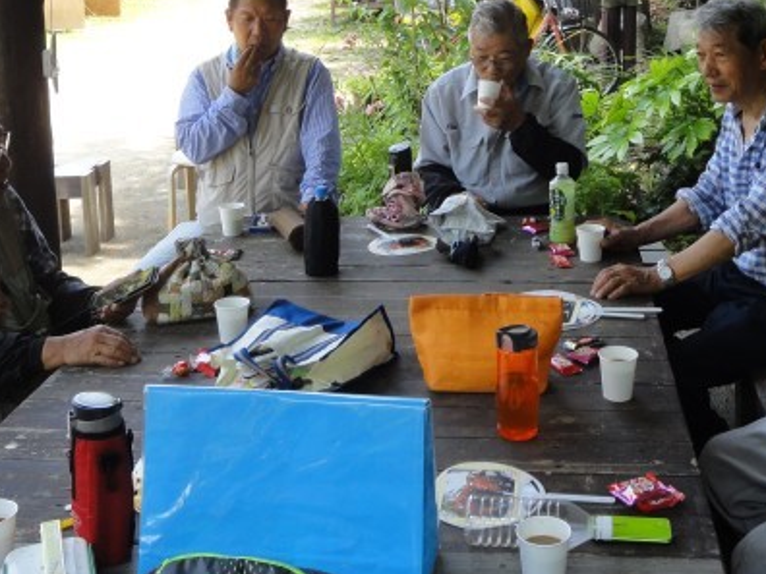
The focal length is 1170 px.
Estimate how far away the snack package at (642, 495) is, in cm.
210.7
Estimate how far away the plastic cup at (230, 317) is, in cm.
296.5
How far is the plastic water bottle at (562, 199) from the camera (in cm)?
381.4
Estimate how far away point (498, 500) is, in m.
2.176
